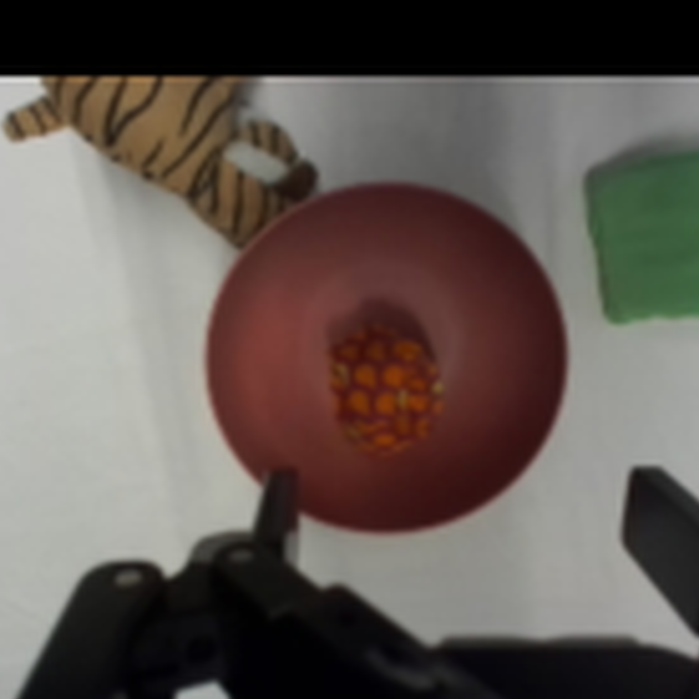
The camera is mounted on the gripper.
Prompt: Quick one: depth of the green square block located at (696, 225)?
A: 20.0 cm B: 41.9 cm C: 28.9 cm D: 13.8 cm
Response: C

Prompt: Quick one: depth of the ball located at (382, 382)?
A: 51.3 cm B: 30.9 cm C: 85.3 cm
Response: B

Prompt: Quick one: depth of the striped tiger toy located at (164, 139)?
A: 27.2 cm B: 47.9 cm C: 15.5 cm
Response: A

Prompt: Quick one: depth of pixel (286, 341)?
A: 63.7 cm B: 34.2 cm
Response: B

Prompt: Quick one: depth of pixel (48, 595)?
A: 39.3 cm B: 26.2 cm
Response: A

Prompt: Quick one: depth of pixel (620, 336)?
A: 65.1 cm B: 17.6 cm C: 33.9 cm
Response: C

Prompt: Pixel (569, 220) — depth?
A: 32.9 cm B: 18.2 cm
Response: A

